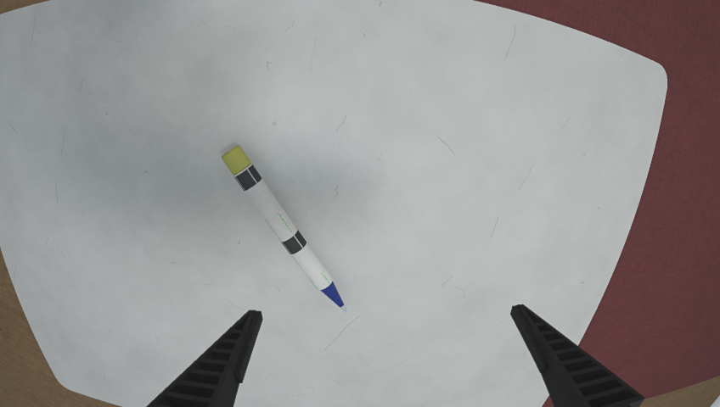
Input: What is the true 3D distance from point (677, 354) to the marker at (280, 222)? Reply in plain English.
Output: Point (677, 354) and the marker at (280, 222) are 58.3 cm apart.
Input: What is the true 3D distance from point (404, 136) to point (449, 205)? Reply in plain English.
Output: Point (404, 136) and point (449, 205) are 6.0 cm apart.
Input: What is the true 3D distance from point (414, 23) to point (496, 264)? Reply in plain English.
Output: Point (414, 23) and point (496, 264) are 18.8 cm apart.
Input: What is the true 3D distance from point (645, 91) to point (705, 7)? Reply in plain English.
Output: Point (645, 91) and point (705, 7) are 12.7 cm apart.
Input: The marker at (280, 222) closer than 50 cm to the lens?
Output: Yes
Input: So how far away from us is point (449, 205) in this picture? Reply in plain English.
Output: From the lens, point (449, 205) is about 25.1 cm away.
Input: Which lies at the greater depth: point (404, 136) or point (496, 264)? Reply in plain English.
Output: In terms of distance to the camera, between point (404, 136) and point (496, 264) the larger belongs to point (496, 264).
